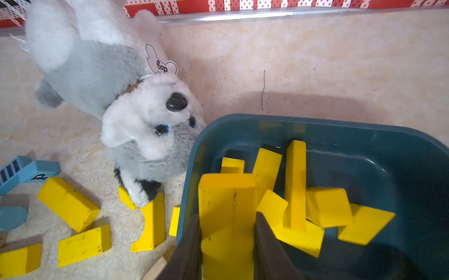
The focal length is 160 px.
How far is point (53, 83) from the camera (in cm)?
18.2
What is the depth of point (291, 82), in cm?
24.3
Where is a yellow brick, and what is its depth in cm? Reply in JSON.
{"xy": [89, 243], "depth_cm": 20.1}
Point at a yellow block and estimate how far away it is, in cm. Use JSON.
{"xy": [70, 205], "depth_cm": 21.6}
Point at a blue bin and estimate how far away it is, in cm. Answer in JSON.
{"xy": [389, 163], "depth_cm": 18.4}
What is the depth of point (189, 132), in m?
0.170
